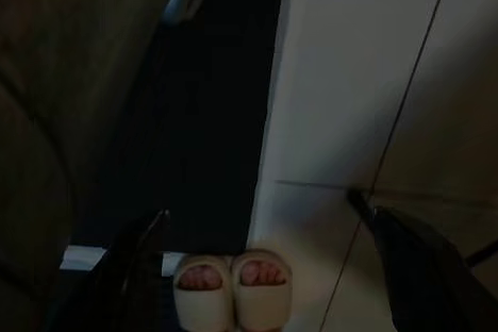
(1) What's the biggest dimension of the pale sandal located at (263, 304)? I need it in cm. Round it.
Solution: Around 13 centimeters.
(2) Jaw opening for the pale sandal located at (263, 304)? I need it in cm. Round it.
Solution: Around 9 centimeters.
